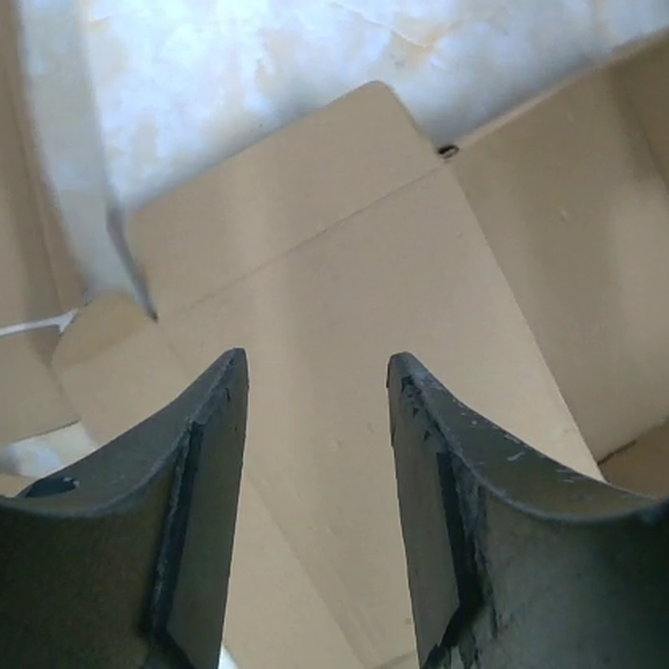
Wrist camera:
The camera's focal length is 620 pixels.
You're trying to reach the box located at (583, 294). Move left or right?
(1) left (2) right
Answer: (2)
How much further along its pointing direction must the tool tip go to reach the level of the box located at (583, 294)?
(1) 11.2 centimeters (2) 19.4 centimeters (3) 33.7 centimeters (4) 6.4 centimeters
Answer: (2)
